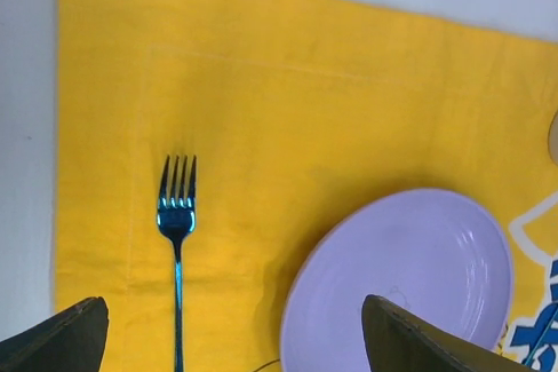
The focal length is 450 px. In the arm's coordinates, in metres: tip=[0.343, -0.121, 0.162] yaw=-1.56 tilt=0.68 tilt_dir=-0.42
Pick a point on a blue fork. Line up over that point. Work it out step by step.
Blue fork: at (176, 205)
Going straight down, the gripper lands at: (165, 227)
Offset right in the picture ≈ 0.007 m
Offset up in the picture ≈ 0.013 m
Picture right, in the arm's axes = (cos(yaw), sin(yaw)) = (cos(-1.56), sin(-1.56)) = (0.011, -1.000)
Picture up, in the arm's axes = (-sin(yaw), cos(yaw)) = (1.000, 0.011)
Move = offset right · picture right + offset up · picture up = 0.007 · (0.011, -1.000) + 0.013 · (1.000, 0.011) = (0.013, -0.007) m
New position = tip + move = (0.343, -0.121) + (0.013, -0.007) = (0.356, -0.128) m
Length of the move = √(0.013² + (-0.007)²) = 0.015 m
Lined up before moving (within 0.02 m)? 0.015 < 0.02, so yes
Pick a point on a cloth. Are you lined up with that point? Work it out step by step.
Cloth: at (317, 107)
Going straight down, the gripper lands at: (165, 227)
Offset right in the picture ≈ 0.099 m
Offset up in the picture ≈ 0.071 m
Picture right, in the arm's axes = (cos(yaw), sin(yaw)) = (cos(-1.56), sin(-1.56)) = (0.011, -1.000)
Picture up, in the arm's axes = (-sin(yaw), cos(yaw)) = (1.000, 0.011)
Move = offset right · picture right + offset up · picture up = 0.099 · (0.011, -1.000) + 0.071 · (1.000, 0.011) = (0.072, -0.098) m
New position = tip + move = (0.343, -0.121) + (0.072, -0.098) = (0.415, -0.219) m
Length of the move = √(0.072² + (-0.098)²) = 0.122 m
Lined up (within 0.02 m)? 0.122 ≥ 0.02, so no
